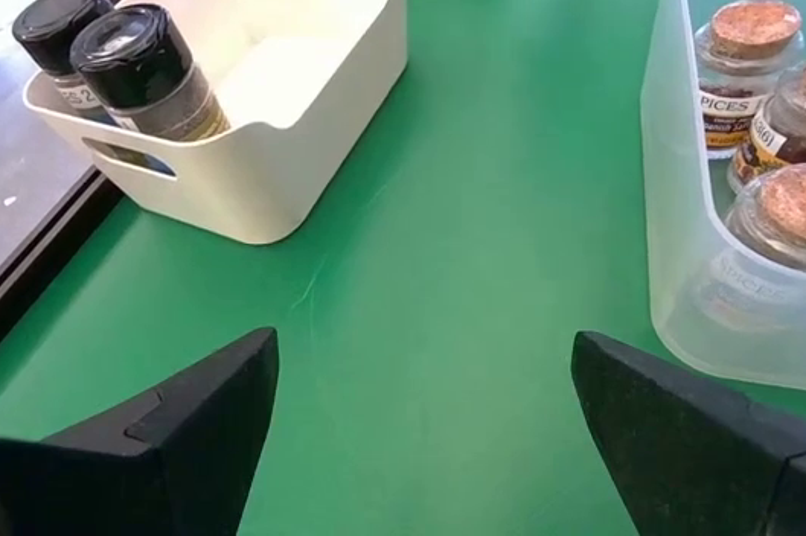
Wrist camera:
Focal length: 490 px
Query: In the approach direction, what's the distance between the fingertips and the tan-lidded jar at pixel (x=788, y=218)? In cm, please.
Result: Roughly 5.4 centimetres.
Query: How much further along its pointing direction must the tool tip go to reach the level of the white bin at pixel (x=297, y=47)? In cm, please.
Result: 29.5 centimetres ahead.
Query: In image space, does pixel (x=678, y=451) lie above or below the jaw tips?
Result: In the photo, pixel (x=678, y=451) is below the jaw tips.
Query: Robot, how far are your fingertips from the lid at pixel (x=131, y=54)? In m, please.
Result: The lid at pixel (x=131, y=54) is 0.167 metres away.
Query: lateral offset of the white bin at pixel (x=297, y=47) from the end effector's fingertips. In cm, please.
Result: Roughly 6.3 centimetres to the left.
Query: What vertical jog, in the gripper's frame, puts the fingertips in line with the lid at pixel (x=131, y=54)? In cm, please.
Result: You'd move 6.9 centimetres up.
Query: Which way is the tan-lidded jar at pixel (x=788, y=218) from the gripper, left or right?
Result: My answer: right.
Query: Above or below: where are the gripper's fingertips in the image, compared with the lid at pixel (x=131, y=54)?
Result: In the image, the gripper's fingertips are below the lid at pixel (x=131, y=54).
